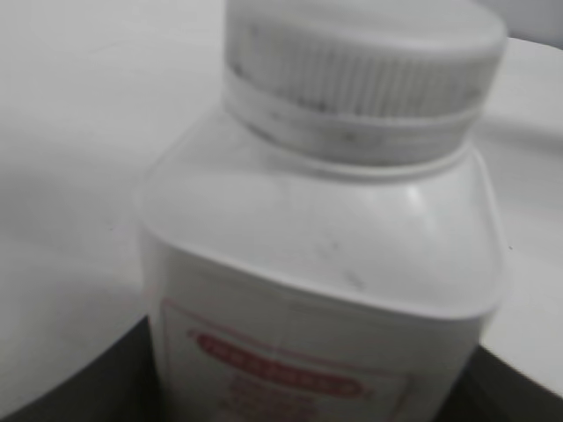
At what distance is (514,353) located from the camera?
0.160 metres

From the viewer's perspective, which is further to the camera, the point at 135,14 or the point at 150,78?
the point at 135,14

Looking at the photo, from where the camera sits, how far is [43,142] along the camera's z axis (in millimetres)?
228

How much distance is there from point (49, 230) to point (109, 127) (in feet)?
0.300

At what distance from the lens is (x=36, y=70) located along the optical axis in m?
0.295

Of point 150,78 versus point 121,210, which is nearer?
point 121,210

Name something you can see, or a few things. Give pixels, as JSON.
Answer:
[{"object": "bottle", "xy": [325, 247]}]

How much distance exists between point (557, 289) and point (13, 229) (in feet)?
0.755

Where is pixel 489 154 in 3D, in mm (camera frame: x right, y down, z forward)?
(137, -28, 286)

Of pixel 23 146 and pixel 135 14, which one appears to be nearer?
pixel 23 146

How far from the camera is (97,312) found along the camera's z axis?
151 millimetres

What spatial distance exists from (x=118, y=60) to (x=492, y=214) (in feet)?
0.919

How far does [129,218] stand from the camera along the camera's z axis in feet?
0.630

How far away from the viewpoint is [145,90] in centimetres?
29.9

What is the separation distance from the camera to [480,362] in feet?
0.273

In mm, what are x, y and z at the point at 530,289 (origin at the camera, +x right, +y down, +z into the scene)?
(107, 40, 188)

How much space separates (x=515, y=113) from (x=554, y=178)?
0.092 meters

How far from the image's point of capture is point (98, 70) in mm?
311
